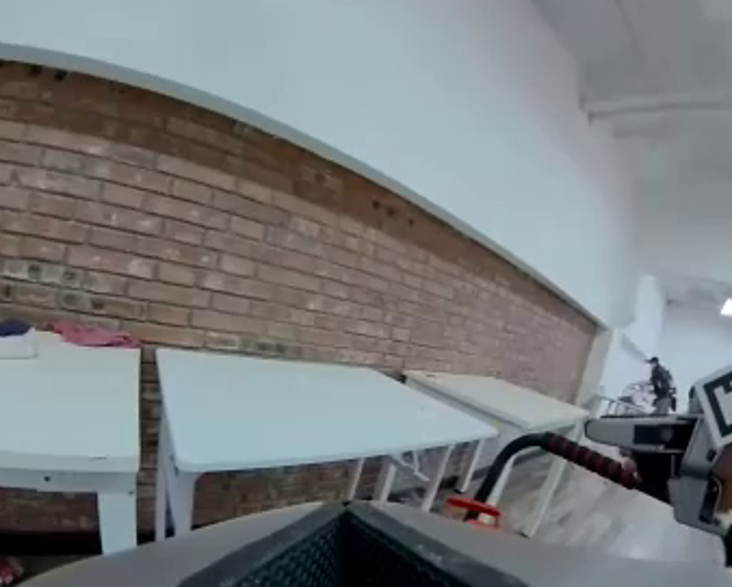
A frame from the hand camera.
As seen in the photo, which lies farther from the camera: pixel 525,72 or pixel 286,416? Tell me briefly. Pixel 525,72 is the farther one.
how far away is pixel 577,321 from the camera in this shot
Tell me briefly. Somewhere near 2.684m.
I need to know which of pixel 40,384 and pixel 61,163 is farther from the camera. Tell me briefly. Pixel 61,163 is the more distant one.
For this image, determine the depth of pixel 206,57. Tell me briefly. Approximately 0.697m.
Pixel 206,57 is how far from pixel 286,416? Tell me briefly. They're about 0.880m apart.
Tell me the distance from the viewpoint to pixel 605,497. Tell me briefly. Roughly 1.989m.
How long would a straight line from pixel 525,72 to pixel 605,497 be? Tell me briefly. Roughly 2.950m.
